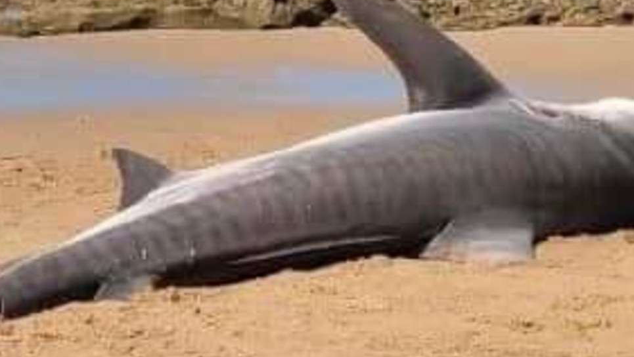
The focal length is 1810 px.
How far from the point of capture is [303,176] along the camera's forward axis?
6967mm

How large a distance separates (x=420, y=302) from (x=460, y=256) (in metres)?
0.74

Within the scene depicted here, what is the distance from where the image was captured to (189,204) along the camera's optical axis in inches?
264

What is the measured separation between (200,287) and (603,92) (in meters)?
7.16

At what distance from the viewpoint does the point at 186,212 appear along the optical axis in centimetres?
666

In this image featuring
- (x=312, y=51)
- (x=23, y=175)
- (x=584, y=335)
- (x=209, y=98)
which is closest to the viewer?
(x=584, y=335)

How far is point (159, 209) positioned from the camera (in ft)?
22.0

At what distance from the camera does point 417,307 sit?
6.27 m

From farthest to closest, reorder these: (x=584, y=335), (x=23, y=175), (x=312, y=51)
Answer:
(x=312, y=51), (x=23, y=175), (x=584, y=335)

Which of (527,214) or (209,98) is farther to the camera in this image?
(209,98)

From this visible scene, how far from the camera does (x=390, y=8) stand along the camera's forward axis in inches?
310

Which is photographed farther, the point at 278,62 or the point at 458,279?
the point at 278,62

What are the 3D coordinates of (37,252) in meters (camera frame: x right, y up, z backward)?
(-1.02, -0.27, -6.63)

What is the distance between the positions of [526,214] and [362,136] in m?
0.76

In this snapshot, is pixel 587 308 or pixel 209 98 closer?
pixel 587 308

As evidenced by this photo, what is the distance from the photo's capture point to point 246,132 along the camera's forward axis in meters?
11.8

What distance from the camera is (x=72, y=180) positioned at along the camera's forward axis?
394 inches

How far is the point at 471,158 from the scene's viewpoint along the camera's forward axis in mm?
7364

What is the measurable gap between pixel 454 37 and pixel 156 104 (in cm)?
428

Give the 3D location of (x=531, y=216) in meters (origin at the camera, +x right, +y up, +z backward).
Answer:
(0.88, -0.16, -7.45)

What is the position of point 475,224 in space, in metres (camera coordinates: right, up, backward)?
(0.63, -0.18, -7.22)

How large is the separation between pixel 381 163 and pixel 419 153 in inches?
7.7

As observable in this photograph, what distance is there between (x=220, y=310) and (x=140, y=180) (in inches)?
41.9
